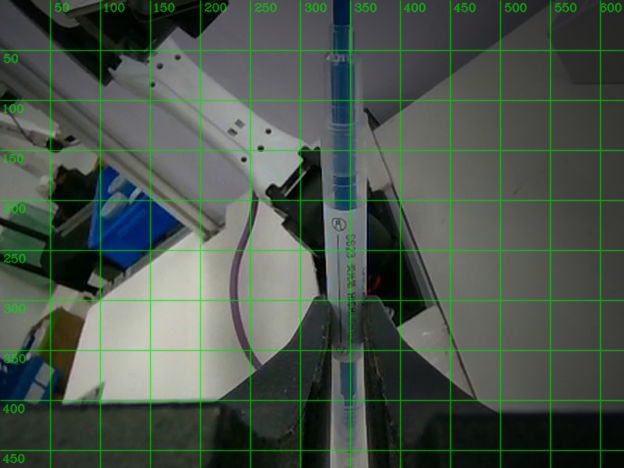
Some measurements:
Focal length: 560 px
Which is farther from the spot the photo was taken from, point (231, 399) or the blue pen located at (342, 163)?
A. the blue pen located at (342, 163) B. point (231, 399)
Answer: A
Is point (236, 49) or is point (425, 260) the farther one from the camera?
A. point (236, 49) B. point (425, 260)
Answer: A
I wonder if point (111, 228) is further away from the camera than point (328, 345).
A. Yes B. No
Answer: A
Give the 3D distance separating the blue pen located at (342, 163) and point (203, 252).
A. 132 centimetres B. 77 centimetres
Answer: B
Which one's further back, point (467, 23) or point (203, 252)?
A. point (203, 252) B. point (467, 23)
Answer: A
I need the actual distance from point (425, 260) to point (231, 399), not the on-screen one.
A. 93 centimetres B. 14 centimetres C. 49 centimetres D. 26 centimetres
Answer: C
